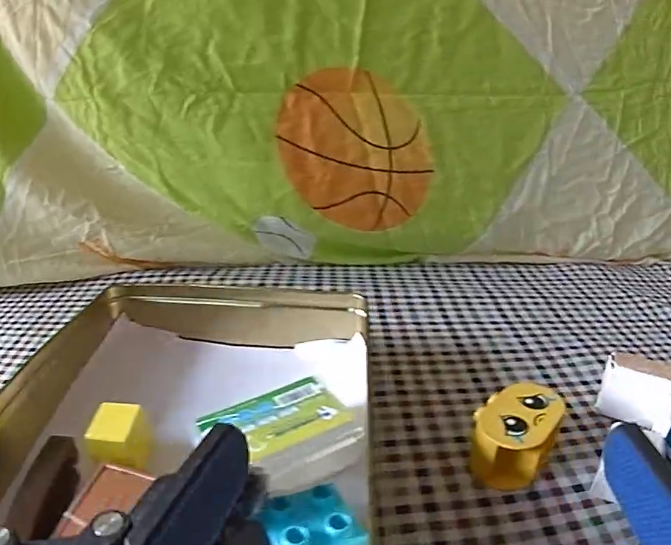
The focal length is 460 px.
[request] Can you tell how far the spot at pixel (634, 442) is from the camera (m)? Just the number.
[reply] 0.085
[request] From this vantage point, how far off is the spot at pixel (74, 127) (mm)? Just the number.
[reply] 381
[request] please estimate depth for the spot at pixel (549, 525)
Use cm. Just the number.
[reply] 17.3
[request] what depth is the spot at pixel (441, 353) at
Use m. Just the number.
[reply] 0.327
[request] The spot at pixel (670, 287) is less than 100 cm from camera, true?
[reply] Yes
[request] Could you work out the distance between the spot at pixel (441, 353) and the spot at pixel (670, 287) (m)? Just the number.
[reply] 0.348
